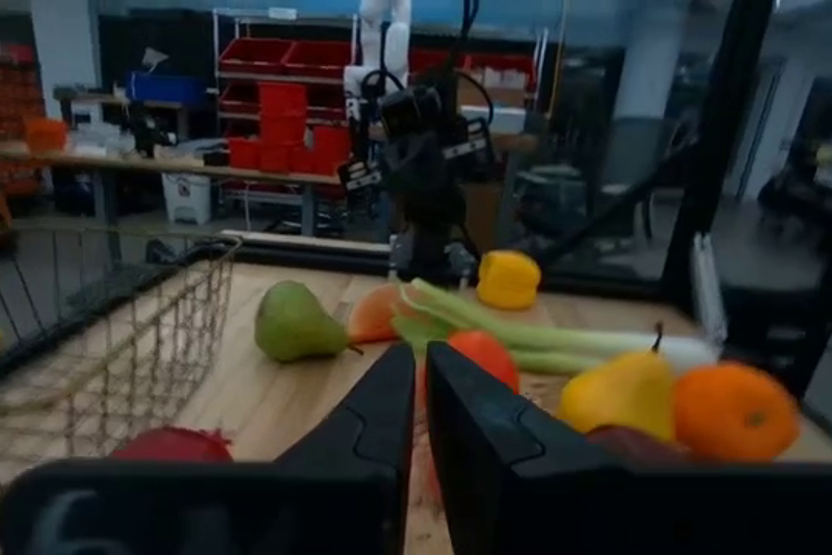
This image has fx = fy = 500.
What's the sideways correction so the jaws line up with the pear located at (296,330)? Reply in plain English.
For the fingers to line up with the pear located at (296,330), the hand should shift 9.1cm to the left.

What advance is still needed to bring the fingertips level with the pear located at (296,330)? Reply in plain English.
To be level with the pear located at (296,330), the gripper must still advance 33.2cm.

